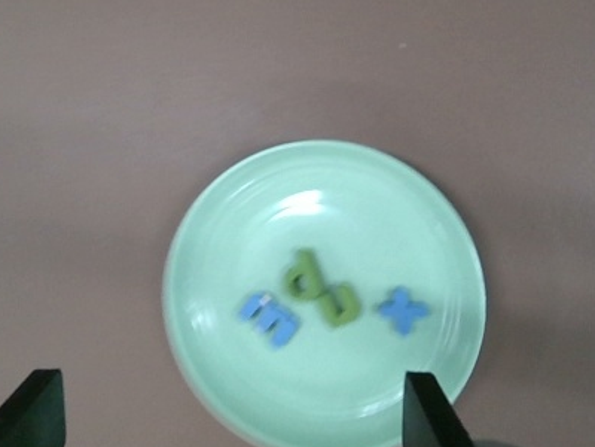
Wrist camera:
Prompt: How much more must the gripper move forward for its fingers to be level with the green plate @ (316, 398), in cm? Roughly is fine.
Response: about 20 cm

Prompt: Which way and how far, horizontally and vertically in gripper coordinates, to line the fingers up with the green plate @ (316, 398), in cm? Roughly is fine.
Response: right by 4 cm / down by 10 cm

